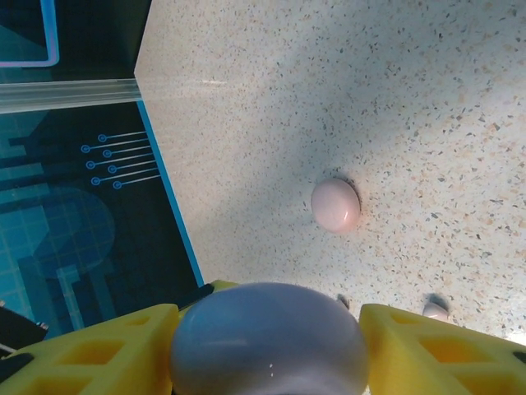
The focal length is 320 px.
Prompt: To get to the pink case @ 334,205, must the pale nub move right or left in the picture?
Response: left

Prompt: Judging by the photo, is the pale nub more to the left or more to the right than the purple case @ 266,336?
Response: right

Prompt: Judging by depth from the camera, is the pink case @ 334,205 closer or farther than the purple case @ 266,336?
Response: farther

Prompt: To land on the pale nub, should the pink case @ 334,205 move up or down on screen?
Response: down

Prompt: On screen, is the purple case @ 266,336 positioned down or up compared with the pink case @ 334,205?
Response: down

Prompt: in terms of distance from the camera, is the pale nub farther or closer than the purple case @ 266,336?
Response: farther

